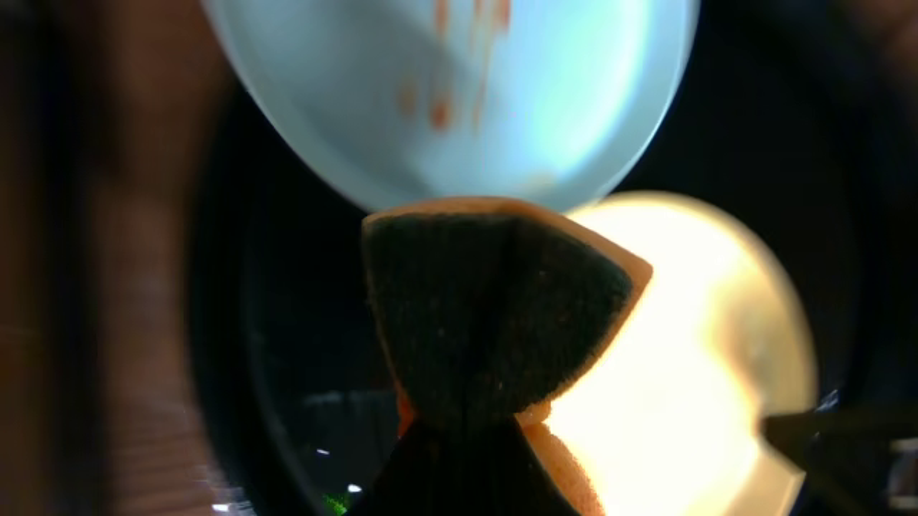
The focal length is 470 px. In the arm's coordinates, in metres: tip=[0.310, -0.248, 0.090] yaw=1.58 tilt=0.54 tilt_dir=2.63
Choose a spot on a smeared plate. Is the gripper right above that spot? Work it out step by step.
Smeared plate: at (459, 86)
Going straight down, the gripper lands at: (458, 423)
Gap right in the image ~ 0.023 m
Gap up in the image ~ 0.102 m
Image right, in the arm's axes = (cos(yaw), sin(yaw)) = (cos(1.58), sin(1.58)) = (-0.009, 1.000)
Image up, in the arm's axes = (-sin(yaw), cos(yaw)) = (-1.000, -0.009)
Move = gap right * image right + gap up * image up = 0.023 * (-0.009, 1.000) + 0.102 * (-1.000, -0.009) = (-0.102, 0.022) m
New position = tip + move = (0.310, -0.248) + (-0.102, 0.022) = (0.208, -0.226) m
Length of the move = sqrt((-0.102)**2 + 0.022**2) = 0.104 m
Lined up (within 0.02 m)? 0.104 >= 0.02, so no
